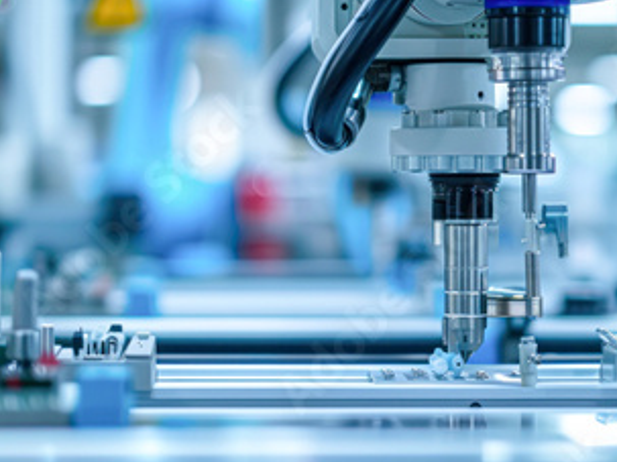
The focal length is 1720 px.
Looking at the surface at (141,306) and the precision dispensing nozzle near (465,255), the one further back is the surface at (141,306).
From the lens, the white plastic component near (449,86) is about 1.39 m away.
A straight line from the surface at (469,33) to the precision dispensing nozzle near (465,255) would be 0.19 m long.
